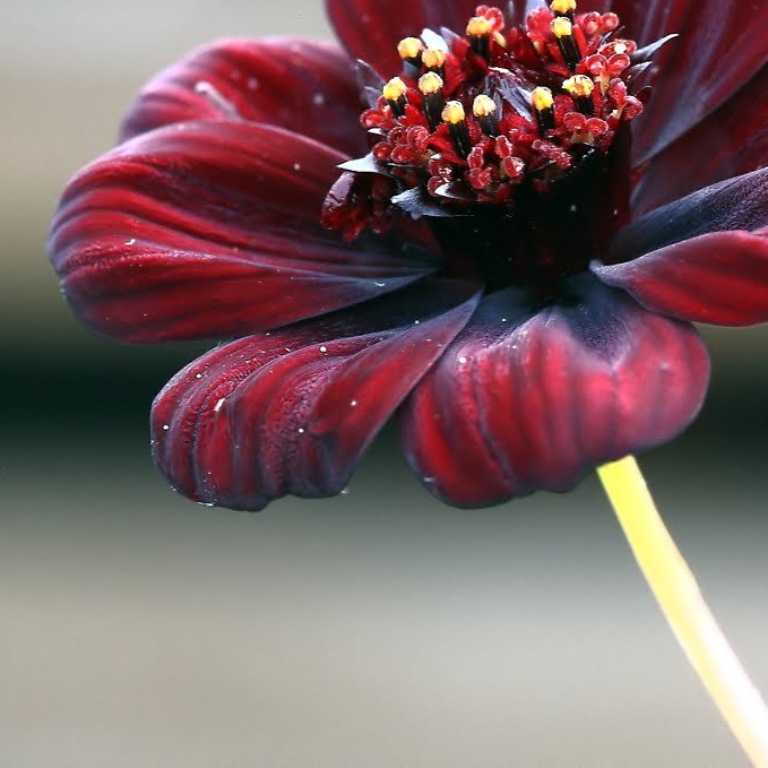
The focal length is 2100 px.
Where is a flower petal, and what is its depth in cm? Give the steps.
Position in the image: (213, 235)
Edge pixels: (52, 232), (431, 266)
Apparent size = sqrt((431 - 52)^2 + (266 - 232)^2) = 381 px
Real size ≈ 1.6 cm
Distance = focal length * real size / apparent size = 2100 * 1.6 / 381 = 8.8 cm
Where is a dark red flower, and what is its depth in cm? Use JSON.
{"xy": [523, 181], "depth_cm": 8.7}
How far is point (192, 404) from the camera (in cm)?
8.2
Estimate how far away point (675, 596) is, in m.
0.08
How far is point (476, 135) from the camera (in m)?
0.09
